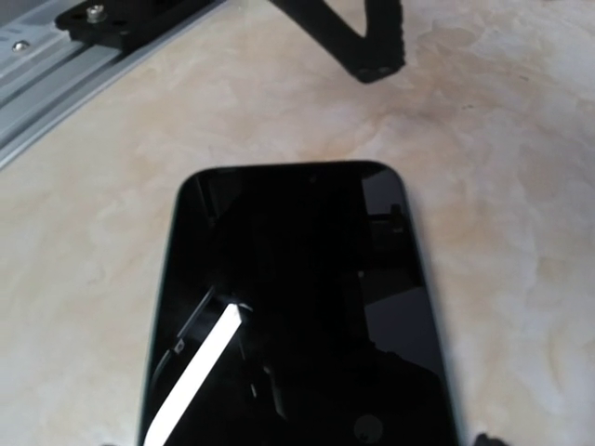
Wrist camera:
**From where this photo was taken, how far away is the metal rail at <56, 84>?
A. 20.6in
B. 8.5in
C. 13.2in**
B.

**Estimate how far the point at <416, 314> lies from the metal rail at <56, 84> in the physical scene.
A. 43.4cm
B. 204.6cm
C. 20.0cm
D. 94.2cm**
C.

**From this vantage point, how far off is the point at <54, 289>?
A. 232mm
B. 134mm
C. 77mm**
B.

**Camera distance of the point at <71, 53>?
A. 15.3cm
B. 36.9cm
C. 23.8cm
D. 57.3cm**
C.

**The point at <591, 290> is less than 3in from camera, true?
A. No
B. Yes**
A.

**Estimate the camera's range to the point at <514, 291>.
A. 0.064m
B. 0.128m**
B.

